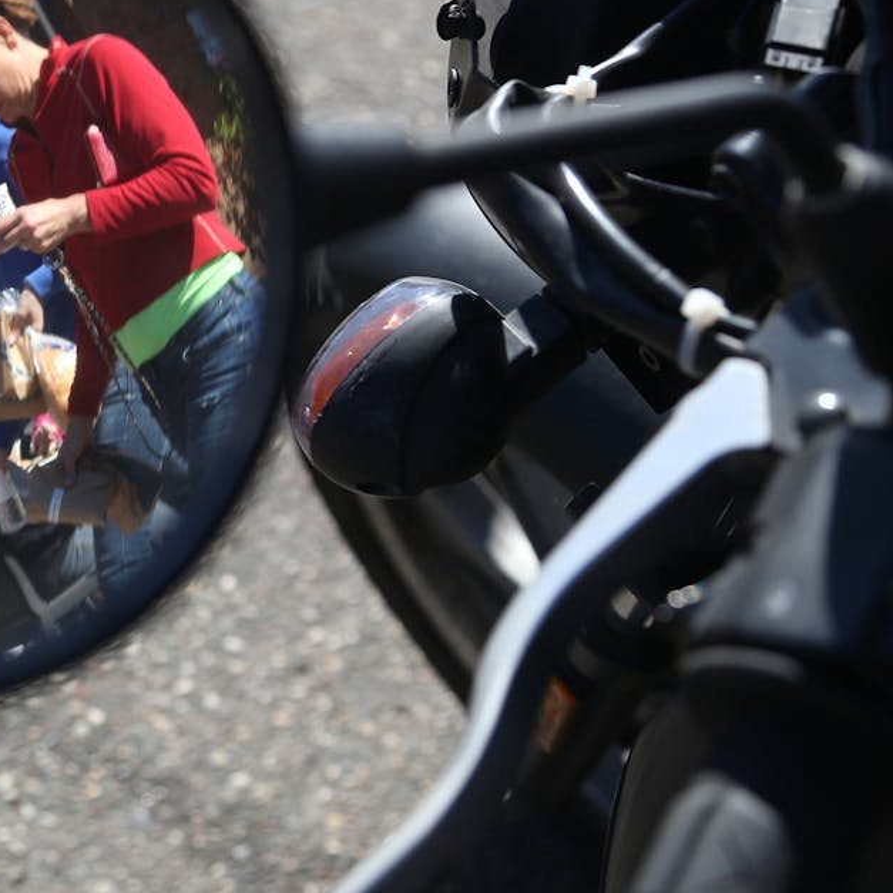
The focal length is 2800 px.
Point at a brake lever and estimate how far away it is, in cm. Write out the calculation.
Location: (564, 611)
Edges: (378, 892), (754, 361)
Size in pixels = sqrt((754 - 378)^2 + (892 - 361)^2) = 651 px
Real size ≈ 12.0 cm
Depth = focal length * real size / size in pixels = 2800 * 12.0 / 651 = 51.6 cm
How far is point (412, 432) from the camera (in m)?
0.66
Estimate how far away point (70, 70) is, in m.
0.56
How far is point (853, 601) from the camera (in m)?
0.46
